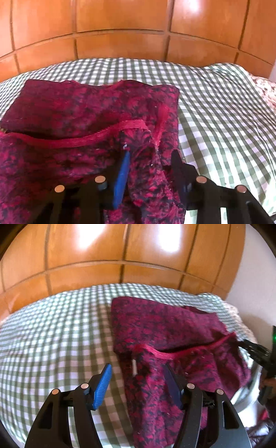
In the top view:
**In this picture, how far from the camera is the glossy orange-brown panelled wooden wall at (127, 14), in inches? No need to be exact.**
Around 18 in.

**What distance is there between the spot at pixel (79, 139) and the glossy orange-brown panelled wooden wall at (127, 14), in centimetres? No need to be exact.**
Around 51 cm.

